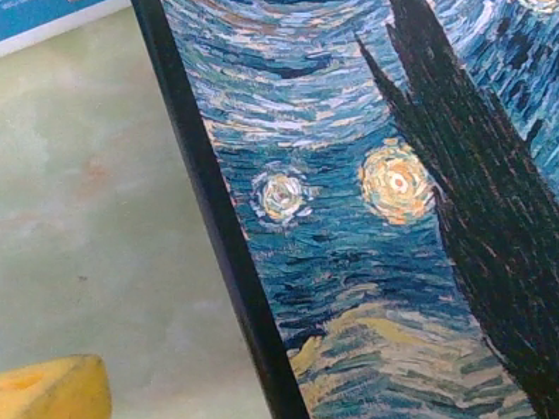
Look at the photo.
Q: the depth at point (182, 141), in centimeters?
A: The depth is 10 centimeters.
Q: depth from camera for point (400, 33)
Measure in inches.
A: It's 4 inches away.
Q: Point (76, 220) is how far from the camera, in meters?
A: 0.19 meters or so.
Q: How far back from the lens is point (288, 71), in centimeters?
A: I'd estimate 10 centimeters.
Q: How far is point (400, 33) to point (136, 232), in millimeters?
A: Estimated: 114 millimeters.
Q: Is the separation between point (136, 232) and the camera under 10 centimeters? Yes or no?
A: No
